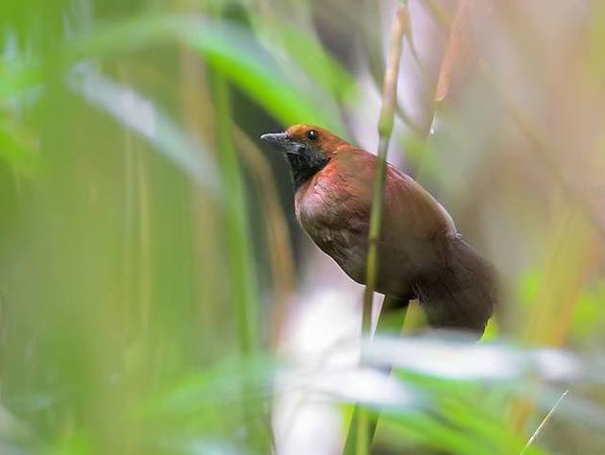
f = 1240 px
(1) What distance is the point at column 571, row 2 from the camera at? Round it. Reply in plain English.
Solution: Approximately 98 cm.
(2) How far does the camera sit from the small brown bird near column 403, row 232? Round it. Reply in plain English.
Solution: It's 70 cm away.
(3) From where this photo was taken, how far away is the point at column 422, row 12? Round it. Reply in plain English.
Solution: The point at column 422, row 12 sits about 88 cm away.
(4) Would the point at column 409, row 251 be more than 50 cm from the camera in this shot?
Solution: Yes.
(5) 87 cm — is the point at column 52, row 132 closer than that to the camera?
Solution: Yes.
